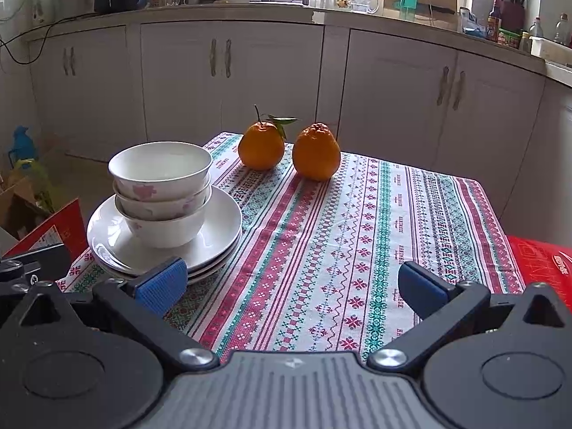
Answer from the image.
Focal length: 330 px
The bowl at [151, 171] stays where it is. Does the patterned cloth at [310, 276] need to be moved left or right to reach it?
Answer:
Left
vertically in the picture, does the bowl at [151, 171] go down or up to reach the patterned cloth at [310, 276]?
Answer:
Down
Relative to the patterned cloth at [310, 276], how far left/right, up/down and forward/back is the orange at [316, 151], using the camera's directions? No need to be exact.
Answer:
2 centimeters right, 16 centimeters up and 15 centimeters forward
